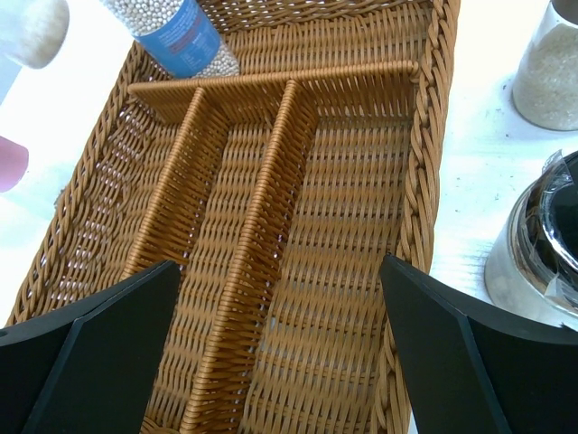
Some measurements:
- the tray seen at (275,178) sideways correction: Left: 0.4 cm
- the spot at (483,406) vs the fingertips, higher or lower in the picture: Lower
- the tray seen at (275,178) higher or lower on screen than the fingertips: Higher
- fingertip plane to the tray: 9.3 cm
